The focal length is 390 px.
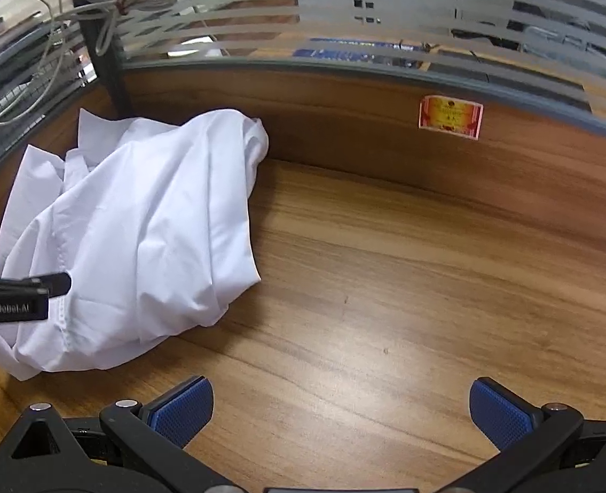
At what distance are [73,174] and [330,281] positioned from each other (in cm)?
33.1

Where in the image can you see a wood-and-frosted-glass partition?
(458,6)

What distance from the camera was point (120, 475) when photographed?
56 mm

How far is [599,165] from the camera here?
1.022 feet

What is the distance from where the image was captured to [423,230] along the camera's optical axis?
1.366 ft

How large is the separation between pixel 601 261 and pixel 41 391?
63.3cm

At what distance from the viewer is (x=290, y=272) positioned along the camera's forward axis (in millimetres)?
399

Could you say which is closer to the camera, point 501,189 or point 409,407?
point 409,407

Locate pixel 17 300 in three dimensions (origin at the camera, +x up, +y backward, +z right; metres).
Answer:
(-0.029, -0.207, -0.186)

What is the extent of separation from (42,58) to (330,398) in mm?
556

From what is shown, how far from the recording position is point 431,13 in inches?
11.93

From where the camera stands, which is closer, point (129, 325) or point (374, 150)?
point (129, 325)

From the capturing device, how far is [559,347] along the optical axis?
0.305 m

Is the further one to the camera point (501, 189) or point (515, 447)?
point (501, 189)

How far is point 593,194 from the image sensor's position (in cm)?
33.5

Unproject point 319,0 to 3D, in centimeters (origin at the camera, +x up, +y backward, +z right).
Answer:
(24.3, -34.0, 1.1)

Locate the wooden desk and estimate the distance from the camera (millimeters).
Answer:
[406,302], 361 millimeters

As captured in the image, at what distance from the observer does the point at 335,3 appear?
13.23 inches

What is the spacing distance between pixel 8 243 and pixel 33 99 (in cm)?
21.2
